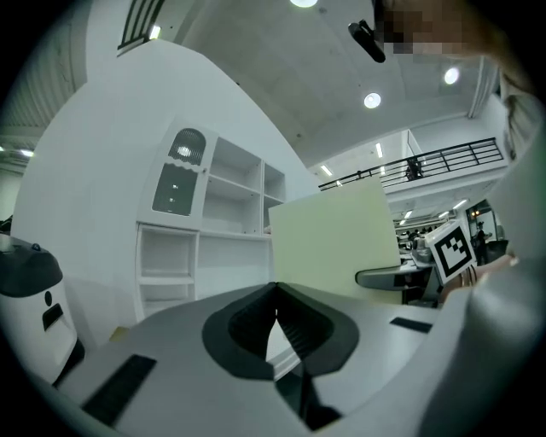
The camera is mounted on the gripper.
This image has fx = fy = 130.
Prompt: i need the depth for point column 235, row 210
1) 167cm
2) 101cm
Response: 2

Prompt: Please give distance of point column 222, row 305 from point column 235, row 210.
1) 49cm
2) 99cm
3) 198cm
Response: 2

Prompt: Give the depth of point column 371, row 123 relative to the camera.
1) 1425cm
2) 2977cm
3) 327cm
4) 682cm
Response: 3

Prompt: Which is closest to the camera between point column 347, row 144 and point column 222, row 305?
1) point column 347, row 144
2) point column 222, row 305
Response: 2

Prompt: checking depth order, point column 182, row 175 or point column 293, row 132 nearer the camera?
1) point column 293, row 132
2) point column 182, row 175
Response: 2

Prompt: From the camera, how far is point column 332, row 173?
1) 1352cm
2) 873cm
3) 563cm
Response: 3

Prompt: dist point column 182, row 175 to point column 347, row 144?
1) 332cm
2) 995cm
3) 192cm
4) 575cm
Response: 4

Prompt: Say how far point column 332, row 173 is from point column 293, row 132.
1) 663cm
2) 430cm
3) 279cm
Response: 3

